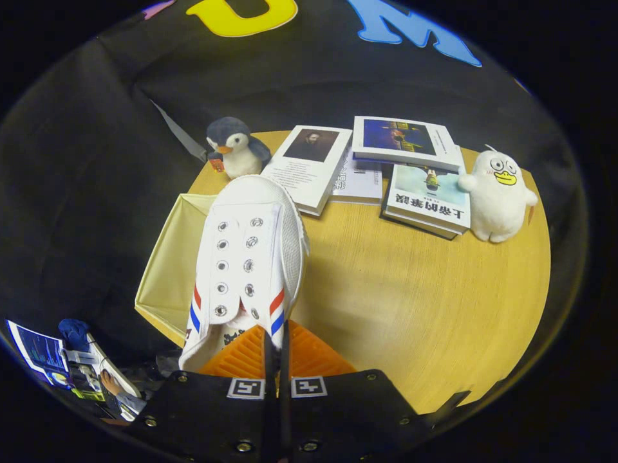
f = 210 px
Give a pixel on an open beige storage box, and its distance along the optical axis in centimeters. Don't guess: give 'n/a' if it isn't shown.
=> 167,276, 34.3 centimeters
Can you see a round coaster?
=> No.
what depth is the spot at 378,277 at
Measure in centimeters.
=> Approximately 38.4 centimeters.
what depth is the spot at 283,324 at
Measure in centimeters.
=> Maybe 11.6 centimeters.
